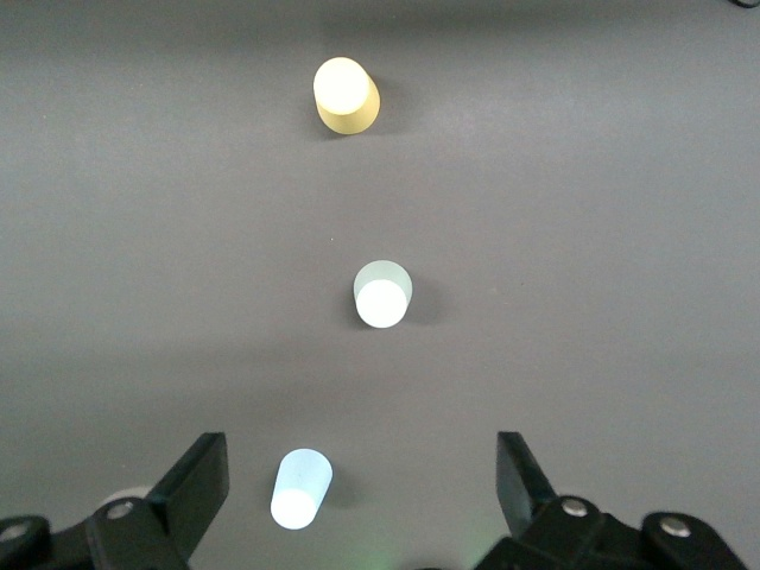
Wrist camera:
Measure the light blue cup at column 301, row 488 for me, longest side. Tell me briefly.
About 10.7 cm, I think.
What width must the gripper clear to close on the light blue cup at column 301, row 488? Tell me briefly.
Roughly 6.7 cm.
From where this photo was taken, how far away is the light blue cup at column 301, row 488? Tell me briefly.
Roughly 57.8 cm from the viewpoint.
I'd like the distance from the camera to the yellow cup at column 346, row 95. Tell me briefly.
About 47.4 cm from the camera.
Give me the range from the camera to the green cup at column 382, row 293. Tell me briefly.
About 51.4 cm.
